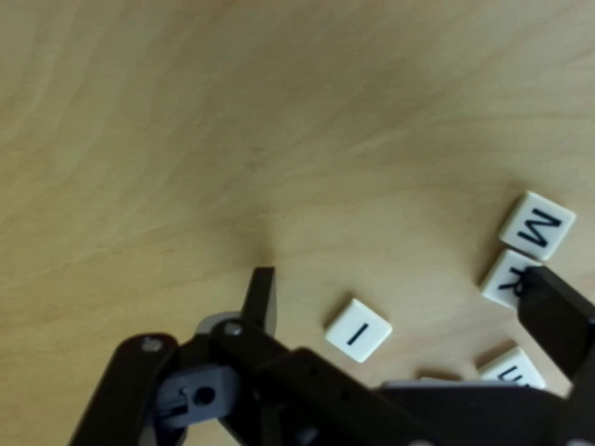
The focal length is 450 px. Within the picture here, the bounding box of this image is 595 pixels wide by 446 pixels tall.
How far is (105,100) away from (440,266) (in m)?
0.13

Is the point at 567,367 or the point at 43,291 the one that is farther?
the point at 43,291

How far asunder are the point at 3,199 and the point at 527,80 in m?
0.18

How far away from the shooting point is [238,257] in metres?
0.16

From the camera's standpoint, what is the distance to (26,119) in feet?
0.50

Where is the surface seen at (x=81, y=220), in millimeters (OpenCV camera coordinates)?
(-76, -1, 163)

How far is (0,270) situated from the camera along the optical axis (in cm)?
17.1

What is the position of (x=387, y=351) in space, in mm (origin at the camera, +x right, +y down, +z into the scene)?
(34, 49, 171)

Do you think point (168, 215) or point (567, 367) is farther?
point (168, 215)

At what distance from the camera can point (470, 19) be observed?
0.449 feet

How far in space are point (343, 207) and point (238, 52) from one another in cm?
6.1

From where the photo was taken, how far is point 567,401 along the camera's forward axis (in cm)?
7.8

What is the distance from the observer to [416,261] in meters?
0.16

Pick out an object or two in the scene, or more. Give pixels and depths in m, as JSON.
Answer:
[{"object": "table", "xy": [100, 155], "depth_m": 0.156}]

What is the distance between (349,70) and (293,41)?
0.02 meters

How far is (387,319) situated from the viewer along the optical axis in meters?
0.17

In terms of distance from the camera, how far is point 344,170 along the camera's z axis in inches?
6.01

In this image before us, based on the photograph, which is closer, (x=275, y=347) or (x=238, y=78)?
(x=275, y=347)
